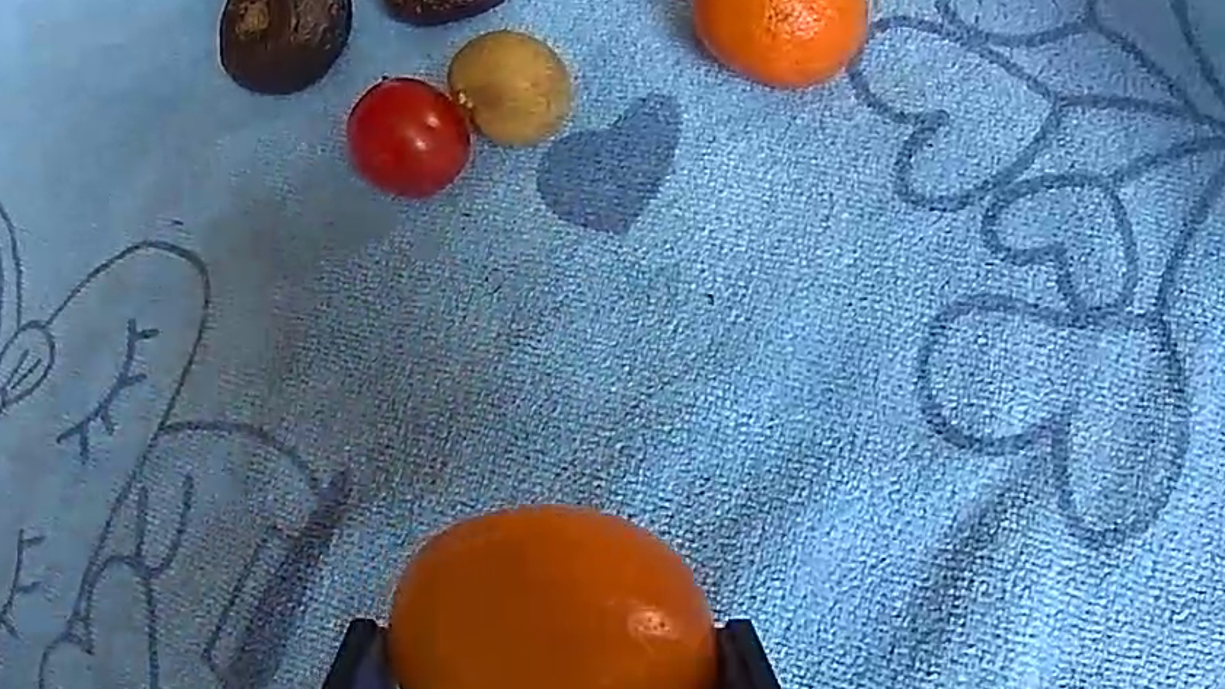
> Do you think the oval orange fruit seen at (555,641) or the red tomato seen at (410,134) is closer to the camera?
The oval orange fruit
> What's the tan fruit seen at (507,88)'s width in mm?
25 mm
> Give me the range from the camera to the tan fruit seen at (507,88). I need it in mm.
189 mm
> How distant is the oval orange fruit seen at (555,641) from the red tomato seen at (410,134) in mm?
129 mm
